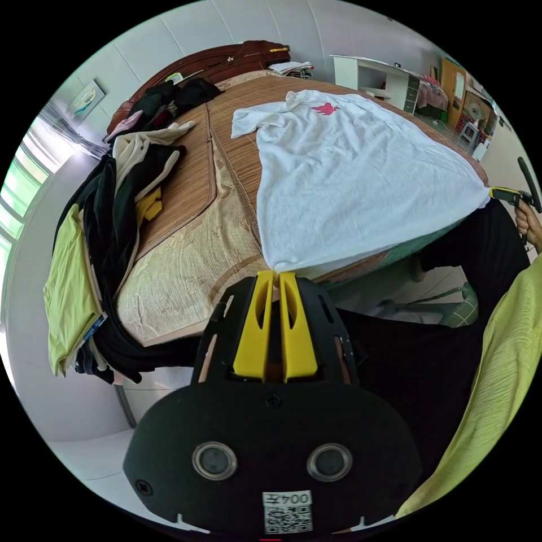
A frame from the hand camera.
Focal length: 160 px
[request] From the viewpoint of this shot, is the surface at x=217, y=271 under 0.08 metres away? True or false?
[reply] false
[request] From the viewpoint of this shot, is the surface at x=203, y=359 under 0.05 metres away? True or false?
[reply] false
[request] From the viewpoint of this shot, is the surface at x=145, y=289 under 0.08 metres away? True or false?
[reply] false
